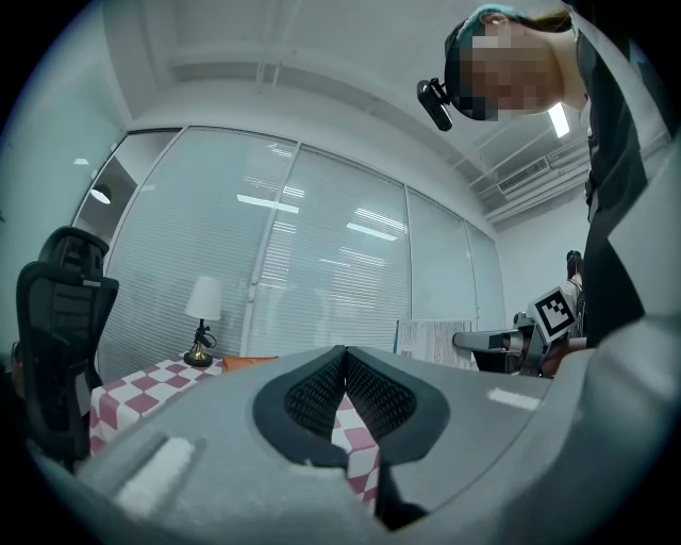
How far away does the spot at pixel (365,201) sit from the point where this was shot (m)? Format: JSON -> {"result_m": 1.226}
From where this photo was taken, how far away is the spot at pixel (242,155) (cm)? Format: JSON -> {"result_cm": 92.8}
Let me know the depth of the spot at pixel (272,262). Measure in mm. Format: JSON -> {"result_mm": 872}
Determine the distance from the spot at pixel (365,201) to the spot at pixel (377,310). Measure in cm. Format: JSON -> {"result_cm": 84.2}
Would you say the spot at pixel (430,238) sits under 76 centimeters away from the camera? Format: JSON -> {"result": false}
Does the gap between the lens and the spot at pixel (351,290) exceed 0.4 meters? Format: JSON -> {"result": true}
